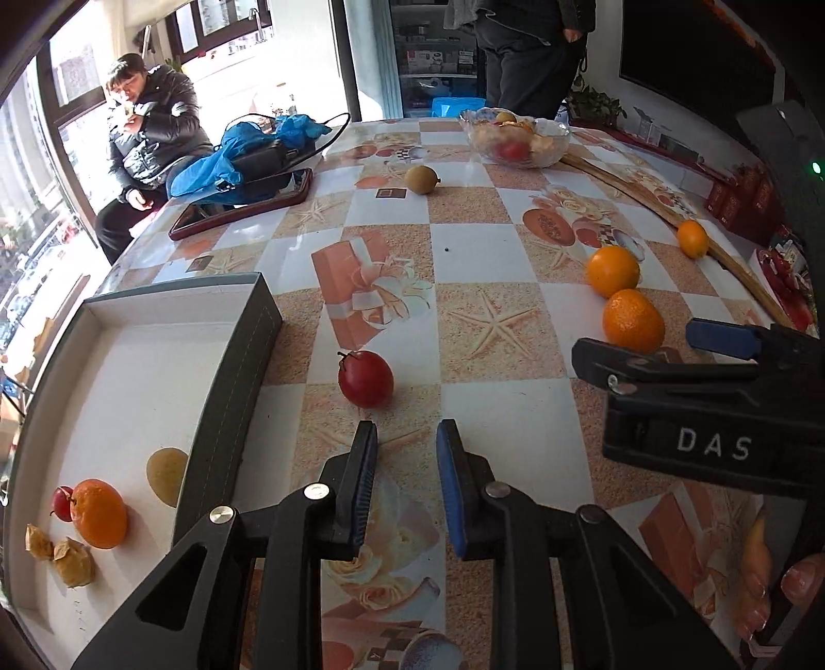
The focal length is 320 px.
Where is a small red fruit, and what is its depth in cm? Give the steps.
Position in the image: (366, 379)
Edge pixels: (365, 350), (365, 408)
Span in the image = 408 - 350 = 58 px
Physical span: about 2.4 cm
Depth = focal length * physical span / span in the image = 320 * 2.4 / 58 = 13.2 cm
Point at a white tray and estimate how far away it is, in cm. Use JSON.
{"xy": [170, 310], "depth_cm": 16.9}
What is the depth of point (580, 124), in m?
1.321
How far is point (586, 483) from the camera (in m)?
0.110
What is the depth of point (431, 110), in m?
1.317
